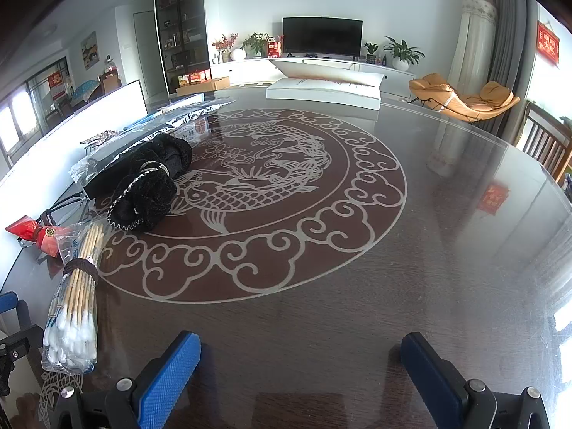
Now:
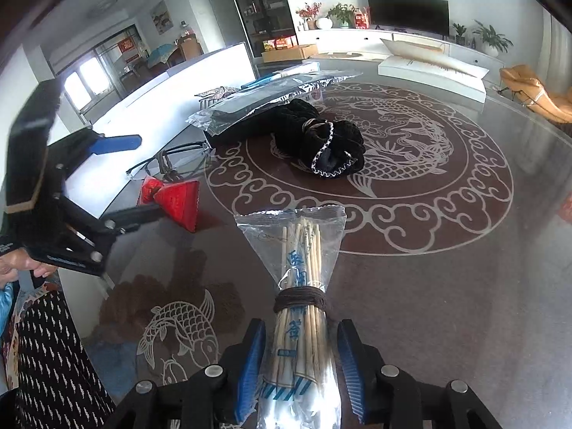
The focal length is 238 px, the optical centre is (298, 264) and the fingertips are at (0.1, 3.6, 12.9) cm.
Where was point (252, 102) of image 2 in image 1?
[120, 146]
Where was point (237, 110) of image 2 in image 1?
[105, 156]
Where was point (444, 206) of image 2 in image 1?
[311, 227]
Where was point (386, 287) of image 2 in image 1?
[234, 339]
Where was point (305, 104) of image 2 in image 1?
[170, 140]
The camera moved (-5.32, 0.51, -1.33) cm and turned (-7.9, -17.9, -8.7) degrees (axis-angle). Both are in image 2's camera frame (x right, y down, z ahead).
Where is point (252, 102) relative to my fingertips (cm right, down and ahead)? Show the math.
Same point in image 1: (120, 146)
Lens distortion: too large to triangulate
Depth by eye: about 20.9 cm
Right of the camera: about -5.0 cm
Down from the camera: about -17.5 cm
From the fingertips = (right, down, depth) - fingertips = (-5.0, -17.5, 20.9) - (0.1, 3.6, 12.9) = (-5.1, -21.1, 8.0) cm
If I closed now, would that point be between the fingertips? no
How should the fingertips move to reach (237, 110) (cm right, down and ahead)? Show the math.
Same point in image 1: (105, 156)
Lens distortion: too large to triangulate
Depth by eye: about 20.5 cm
Right of the camera: about -6.5 cm
Down from the camera: about -16.2 cm
From the fingertips = (right, down, depth) - fingertips = (-6.5, -16.2, 20.5) - (0.1, 3.6, 12.9) = (-6.6, -19.8, 7.6) cm
If I closed now, would that point be between the fingertips? no
